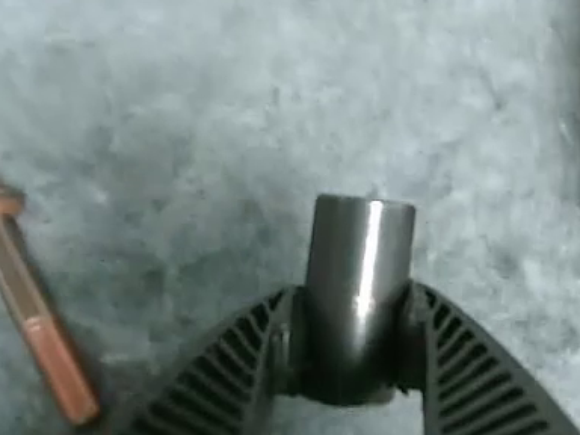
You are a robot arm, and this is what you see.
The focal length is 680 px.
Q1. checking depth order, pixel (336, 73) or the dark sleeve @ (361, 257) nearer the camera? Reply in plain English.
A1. Comparing pixel (336, 73) with the dark sleeve @ (361, 257), the nearer to the camera is the dark sleeve @ (361, 257).

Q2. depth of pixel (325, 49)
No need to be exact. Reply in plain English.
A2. In this image, the depth of pixel (325, 49) is roughly 22 cm.

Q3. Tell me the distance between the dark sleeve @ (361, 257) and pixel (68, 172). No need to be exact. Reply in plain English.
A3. The estimated distance from pixel (68, 172) to the dark sleeve @ (361, 257) is 12 cm.

